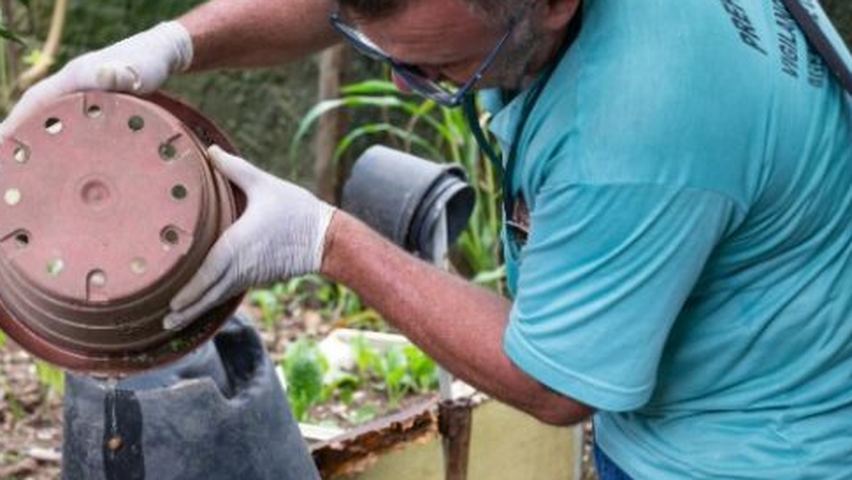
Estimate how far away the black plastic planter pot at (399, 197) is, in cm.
205.1
